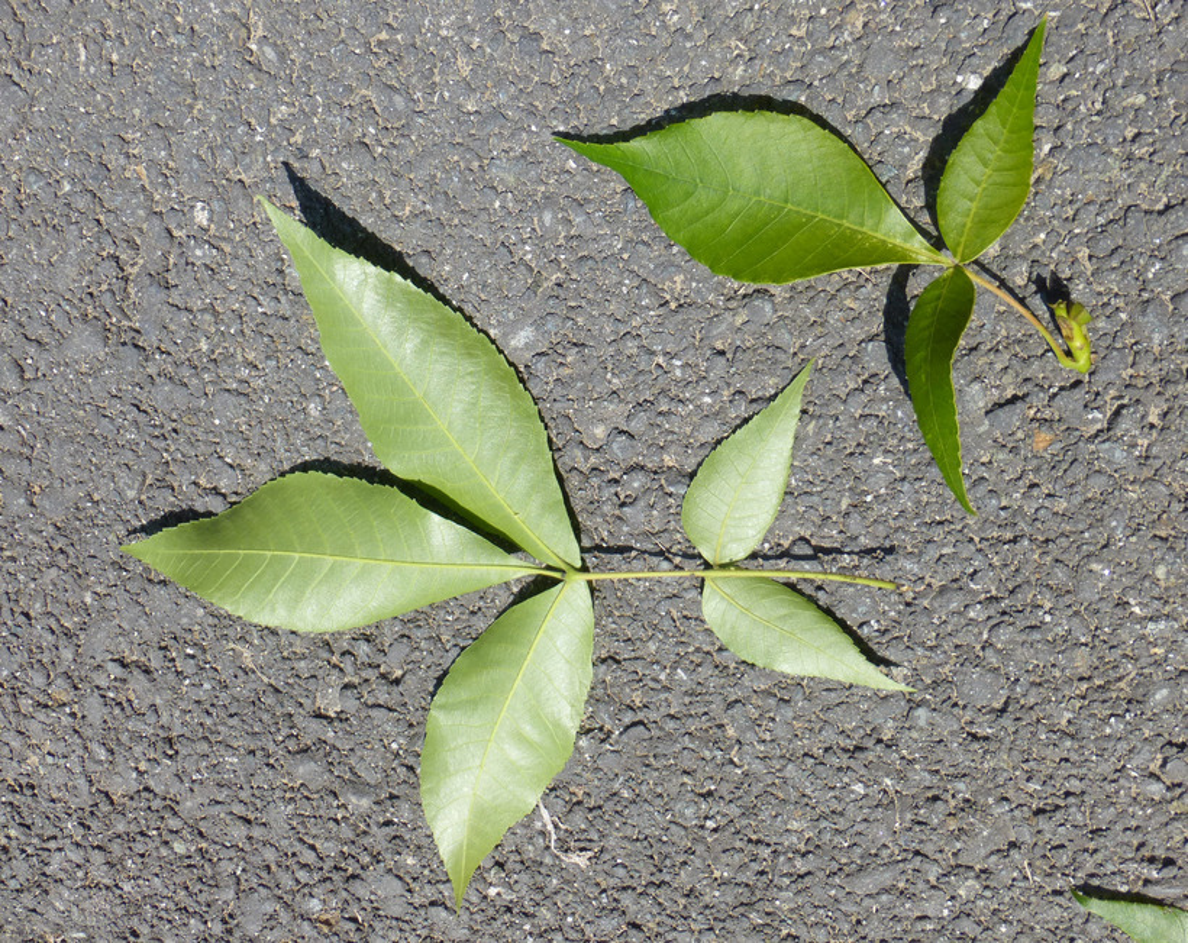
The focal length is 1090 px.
The real width of the green stem @ (725, 574) is roughly 0.3 centimeters.
The green leaflet @ (326, 554) lies at a distance from the green stem @ (725, 574) of about 12.4 centimeters.
The longest side of the green stem @ (725, 574) is approximately 11.4 centimeters.
End to end, the green leaflet @ (326, 554) spans about 12.5 centimeters.
The green leaflet @ (326, 554) is approximately 4.7 centimeters in width.
